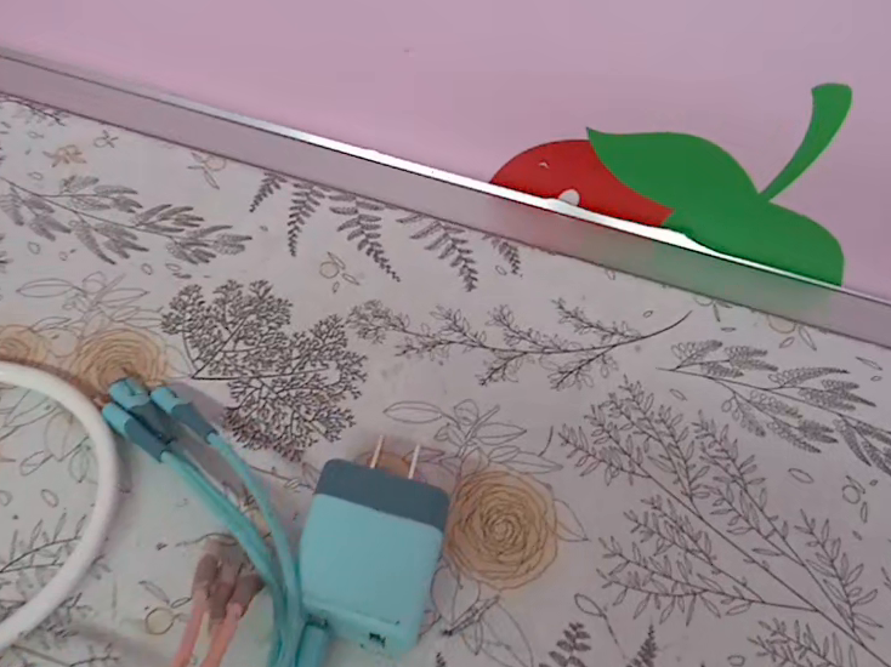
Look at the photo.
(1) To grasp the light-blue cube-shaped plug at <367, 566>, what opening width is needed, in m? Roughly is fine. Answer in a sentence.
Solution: The width of the light-blue cube-shaped plug at <367, 566> is 0.04 metres.
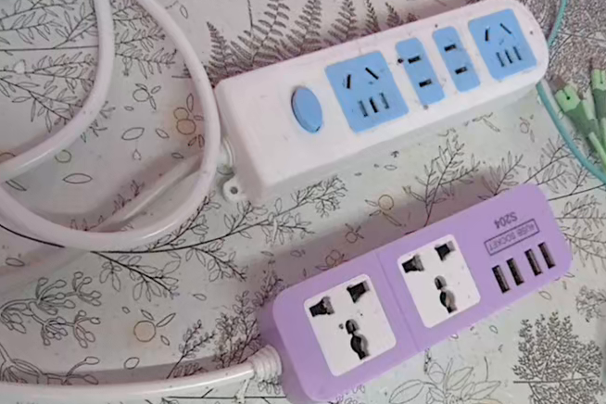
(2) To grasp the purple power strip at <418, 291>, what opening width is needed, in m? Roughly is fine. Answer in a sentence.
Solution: The width of the purple power strip at <418, 291> is 0.05 metres.
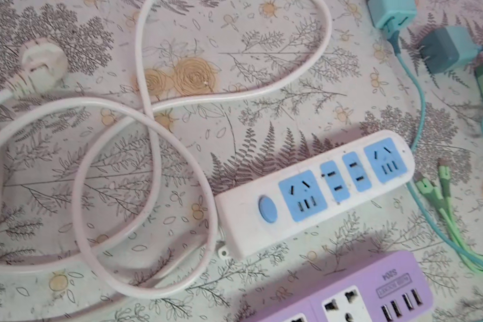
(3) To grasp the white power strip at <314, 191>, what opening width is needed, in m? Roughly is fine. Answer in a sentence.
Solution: The width of the white power strip at <314, 191> is 0.05 metres.
